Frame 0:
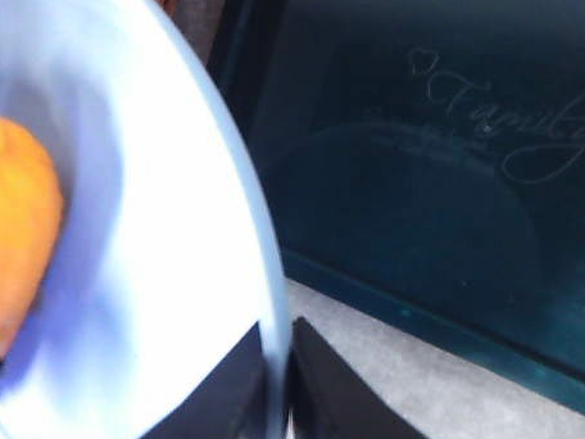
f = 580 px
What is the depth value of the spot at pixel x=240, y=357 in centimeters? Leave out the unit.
10.0
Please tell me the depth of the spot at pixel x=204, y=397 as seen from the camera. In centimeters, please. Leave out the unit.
8.7
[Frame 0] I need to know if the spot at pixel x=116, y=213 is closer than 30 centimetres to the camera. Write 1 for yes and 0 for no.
1
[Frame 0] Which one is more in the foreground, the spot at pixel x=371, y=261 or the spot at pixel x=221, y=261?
spot at pixel x=221, y=261
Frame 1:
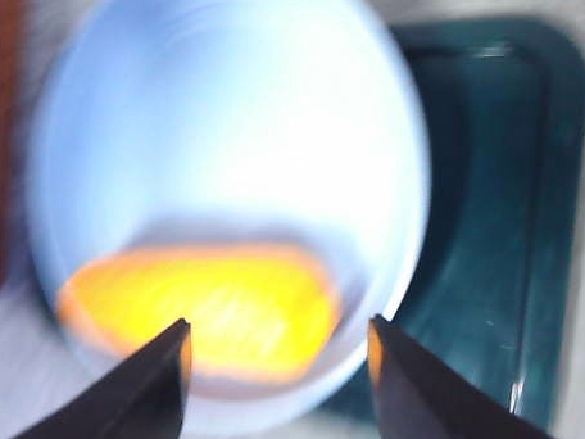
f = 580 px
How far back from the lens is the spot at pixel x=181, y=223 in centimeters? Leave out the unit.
27.5
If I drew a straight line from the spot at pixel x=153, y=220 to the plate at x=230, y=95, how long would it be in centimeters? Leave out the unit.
7.4
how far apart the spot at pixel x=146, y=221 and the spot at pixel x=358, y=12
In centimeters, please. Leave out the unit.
14.9
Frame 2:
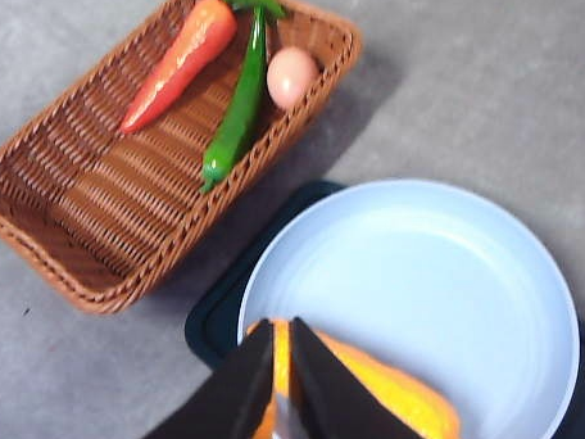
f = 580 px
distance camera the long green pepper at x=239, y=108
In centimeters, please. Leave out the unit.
46.2
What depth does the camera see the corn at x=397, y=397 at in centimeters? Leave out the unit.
31.7
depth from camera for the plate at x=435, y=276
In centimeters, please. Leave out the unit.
39.3
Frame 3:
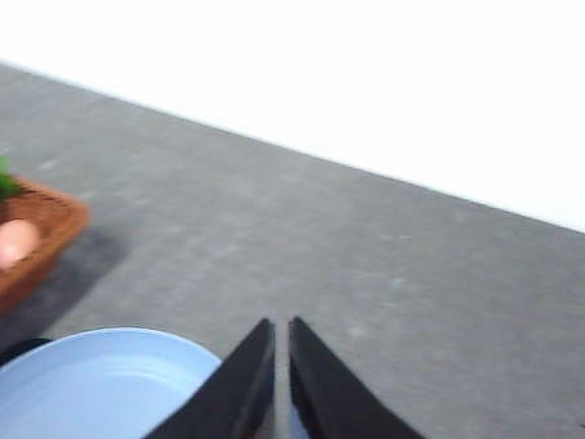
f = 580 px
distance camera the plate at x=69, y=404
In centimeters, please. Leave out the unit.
41.6
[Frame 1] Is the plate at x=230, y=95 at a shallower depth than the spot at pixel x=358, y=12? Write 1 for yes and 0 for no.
0
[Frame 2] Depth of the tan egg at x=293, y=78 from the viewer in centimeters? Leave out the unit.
45.8
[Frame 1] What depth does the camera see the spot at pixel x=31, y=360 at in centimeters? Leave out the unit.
33.5
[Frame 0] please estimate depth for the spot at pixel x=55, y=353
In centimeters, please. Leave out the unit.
16.7
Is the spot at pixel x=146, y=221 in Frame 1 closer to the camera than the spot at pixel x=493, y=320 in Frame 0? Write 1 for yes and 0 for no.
0
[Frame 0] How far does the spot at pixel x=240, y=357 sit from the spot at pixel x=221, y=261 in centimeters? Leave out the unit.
3.4
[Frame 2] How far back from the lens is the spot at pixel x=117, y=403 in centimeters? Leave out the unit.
39.5
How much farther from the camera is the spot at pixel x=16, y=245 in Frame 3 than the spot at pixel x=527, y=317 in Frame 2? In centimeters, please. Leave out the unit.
12.7
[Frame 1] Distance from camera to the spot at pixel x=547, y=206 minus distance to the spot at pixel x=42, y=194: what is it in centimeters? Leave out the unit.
-9.0
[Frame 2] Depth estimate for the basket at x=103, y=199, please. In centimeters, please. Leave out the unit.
48.2
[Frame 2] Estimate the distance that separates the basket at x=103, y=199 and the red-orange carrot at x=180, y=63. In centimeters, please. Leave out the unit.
13.3
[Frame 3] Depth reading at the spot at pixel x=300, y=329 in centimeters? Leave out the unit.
11.3
